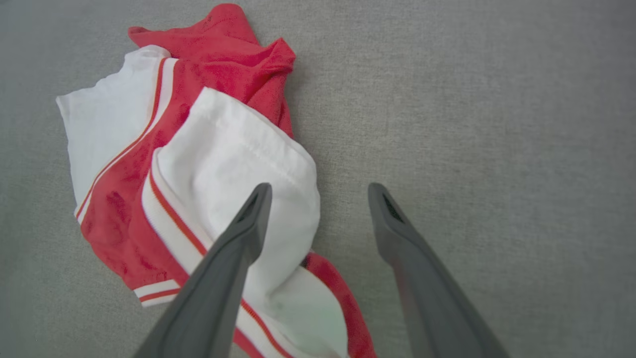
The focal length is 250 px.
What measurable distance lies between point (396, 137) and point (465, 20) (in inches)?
4.42

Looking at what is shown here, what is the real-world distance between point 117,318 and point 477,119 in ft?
0.978

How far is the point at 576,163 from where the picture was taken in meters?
0.141

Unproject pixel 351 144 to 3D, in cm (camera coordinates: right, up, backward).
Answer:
(2.3, 2.2, -16.5)

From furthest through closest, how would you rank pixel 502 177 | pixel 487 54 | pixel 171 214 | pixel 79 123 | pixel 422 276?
pixel 79 123
pixel 487 54
pixel 502 177
pixel 171 214
pixel 422 276

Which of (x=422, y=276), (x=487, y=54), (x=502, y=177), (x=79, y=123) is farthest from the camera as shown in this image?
(x=79, y=123)

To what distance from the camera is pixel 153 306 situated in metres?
0.172

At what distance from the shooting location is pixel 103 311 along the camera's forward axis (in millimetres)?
181

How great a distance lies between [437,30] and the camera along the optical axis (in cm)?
18.0

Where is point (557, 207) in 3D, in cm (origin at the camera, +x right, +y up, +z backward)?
(14.2, -1.9, -13.7)

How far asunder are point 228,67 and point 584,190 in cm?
23.8

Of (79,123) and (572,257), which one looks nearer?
(572,257)

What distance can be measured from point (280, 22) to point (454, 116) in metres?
0.163

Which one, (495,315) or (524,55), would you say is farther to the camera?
(524,55)

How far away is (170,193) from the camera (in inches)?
4.78

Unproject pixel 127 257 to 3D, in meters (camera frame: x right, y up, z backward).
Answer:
(-0.139, -0.060, -0.172)

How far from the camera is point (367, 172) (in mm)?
159

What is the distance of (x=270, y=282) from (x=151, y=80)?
191mm

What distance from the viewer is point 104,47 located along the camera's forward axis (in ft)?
0.819

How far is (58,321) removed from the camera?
190 millimetres

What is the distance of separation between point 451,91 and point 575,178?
0.091 metres

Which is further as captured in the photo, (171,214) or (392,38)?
(392,38)

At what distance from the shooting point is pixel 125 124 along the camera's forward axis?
208 mm
